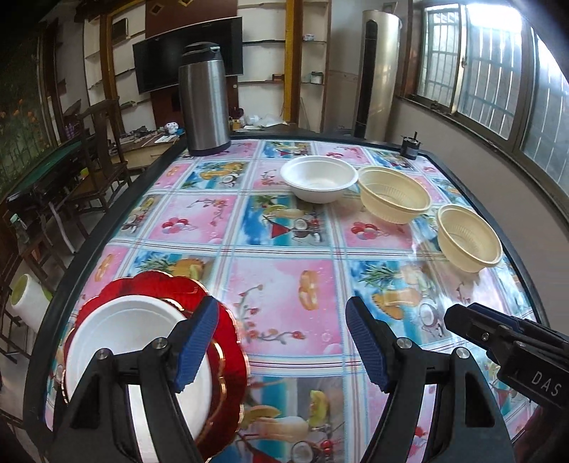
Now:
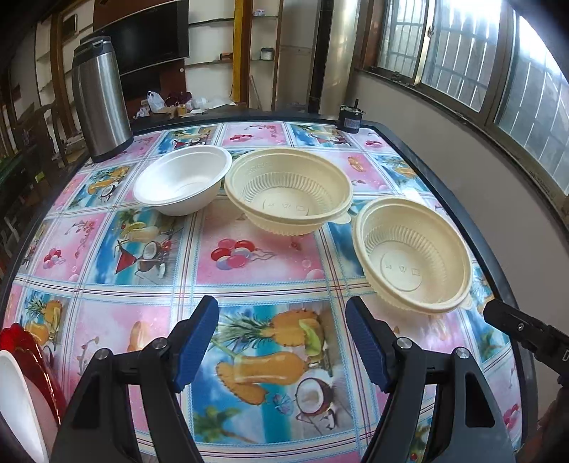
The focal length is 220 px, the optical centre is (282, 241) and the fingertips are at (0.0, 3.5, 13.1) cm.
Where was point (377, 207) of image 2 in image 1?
[446, 209]
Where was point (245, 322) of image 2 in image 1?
[384, 269]
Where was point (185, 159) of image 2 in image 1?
[311, 164]
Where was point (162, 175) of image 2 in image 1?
[295, 172]
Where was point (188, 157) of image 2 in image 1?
[314, 163]
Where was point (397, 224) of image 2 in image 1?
[455, 223]
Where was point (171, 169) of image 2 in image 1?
[300, 169]
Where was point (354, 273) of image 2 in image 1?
[434, 248]
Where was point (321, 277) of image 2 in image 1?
[419, 249]
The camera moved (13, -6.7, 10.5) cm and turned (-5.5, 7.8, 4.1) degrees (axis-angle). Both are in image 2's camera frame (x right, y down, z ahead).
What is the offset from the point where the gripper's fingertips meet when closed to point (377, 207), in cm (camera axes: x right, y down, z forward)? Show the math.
Match in image 1: (446, 209)
Lens distortion: too large to triangulate
Estimated depth ≈ 22.6 cm
Right of the camera ≈ 10.6 cm
Down from the camera ≈ -3.8 cm
Offset = (right, down, depth) − fingertips = (10.6, -3.8, 22.6) − (0.0, 3.5, 13.1) = (10.6, -7.3, 9.5) cm
Is that point where the fingertips would close? no
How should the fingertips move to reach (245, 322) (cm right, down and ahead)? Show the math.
Match in image 1: (384, 269)
Lens distortion: too large to triangulate
Estimated depth ≈ 17.9 cm
Right of the camera ≈ -3.2 cm
Down from the camera ≈ 6.9 cm
Offset = (right, down, depth) − fingertips = (-3.2, 6.9, 17.9) − (0.0, 3.5, 13.1) = (-3.2, 3.4, 4.8) cm
Is that point where the fingertips would close? no
